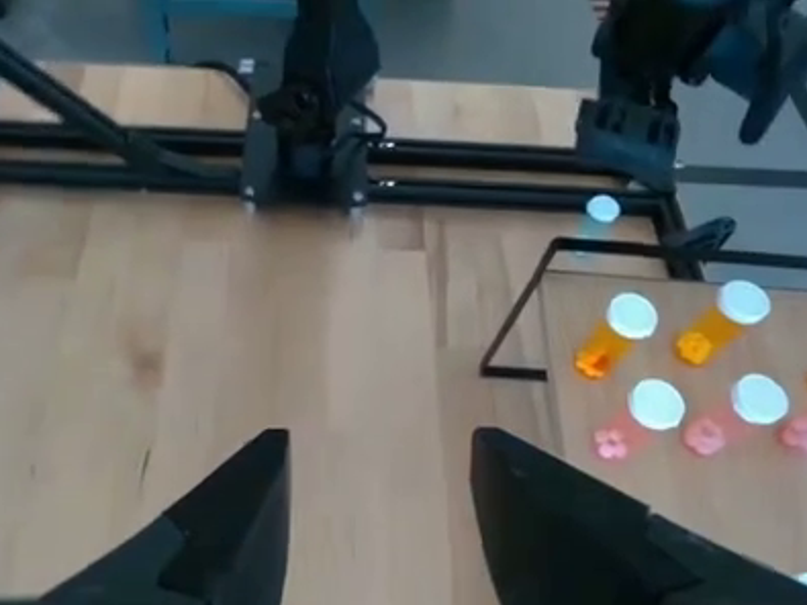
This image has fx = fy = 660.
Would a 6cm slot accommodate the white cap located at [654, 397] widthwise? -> yes
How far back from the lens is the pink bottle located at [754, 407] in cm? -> 34.1cm
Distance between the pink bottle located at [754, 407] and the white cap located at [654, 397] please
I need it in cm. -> 5.3cm
